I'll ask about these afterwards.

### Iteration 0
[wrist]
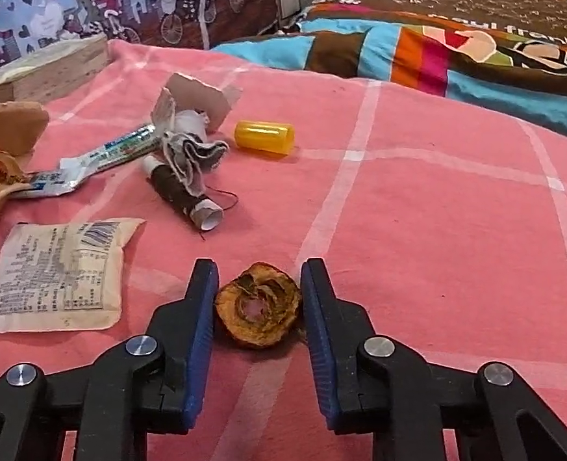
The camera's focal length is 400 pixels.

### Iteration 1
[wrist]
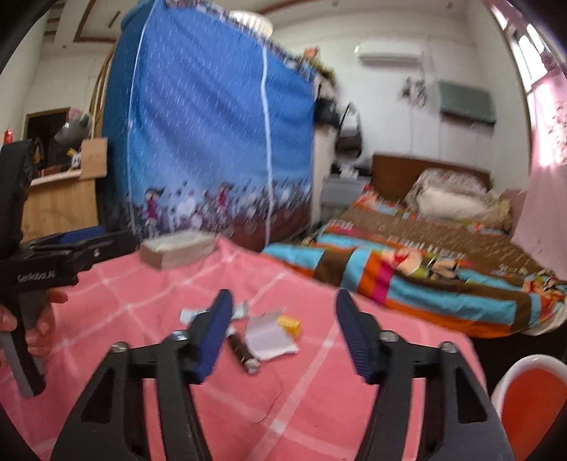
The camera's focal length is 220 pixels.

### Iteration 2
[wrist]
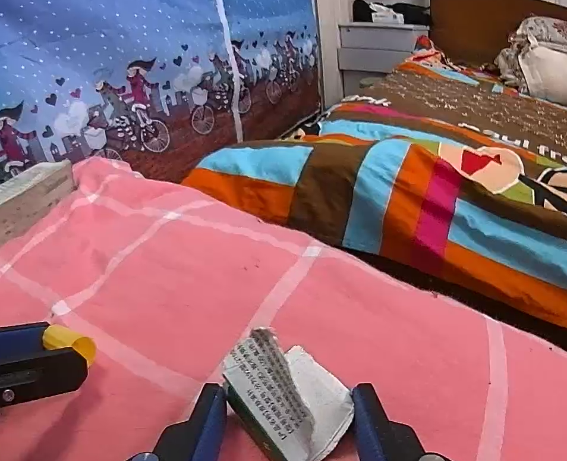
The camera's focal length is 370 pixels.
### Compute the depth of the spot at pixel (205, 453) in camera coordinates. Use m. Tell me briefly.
0.081 m.

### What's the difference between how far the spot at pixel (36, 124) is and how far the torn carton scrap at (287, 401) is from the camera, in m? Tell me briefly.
My estimate is 0.537 m.

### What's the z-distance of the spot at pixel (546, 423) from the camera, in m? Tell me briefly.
0.103 m or so.

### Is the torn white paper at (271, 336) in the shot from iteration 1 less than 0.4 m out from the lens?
Yes.

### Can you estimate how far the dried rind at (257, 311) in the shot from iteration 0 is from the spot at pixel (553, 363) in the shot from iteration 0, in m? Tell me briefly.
Looks like 0.097 m.

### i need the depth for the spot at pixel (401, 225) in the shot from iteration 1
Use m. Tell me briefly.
Maybe 1.214 m.

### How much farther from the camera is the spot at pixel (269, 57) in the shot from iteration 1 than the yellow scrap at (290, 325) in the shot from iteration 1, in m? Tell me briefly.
The gap is 0.854 m.

